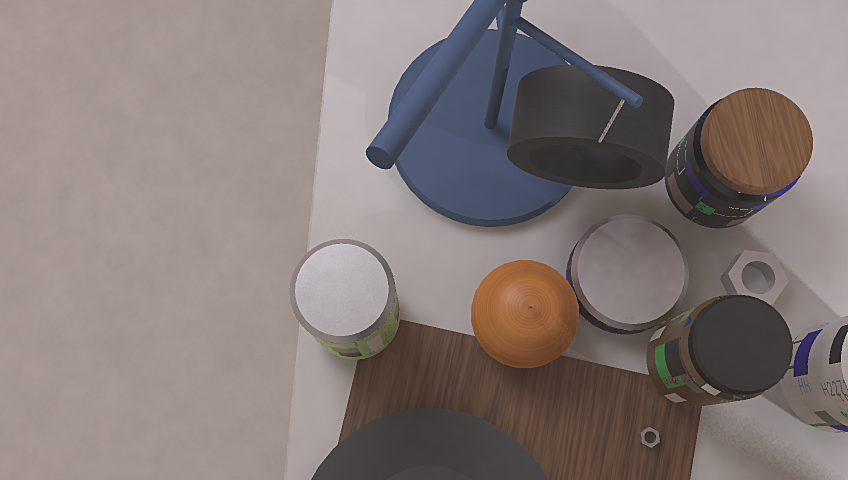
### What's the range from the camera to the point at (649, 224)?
The estimated depth of the point at (649, 224) from the camera is 696 millimetres.

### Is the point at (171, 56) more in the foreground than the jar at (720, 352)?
No.

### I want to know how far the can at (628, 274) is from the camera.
Relative to the camera, the can at (628, 274) sits at a depth of 688 millimetres.

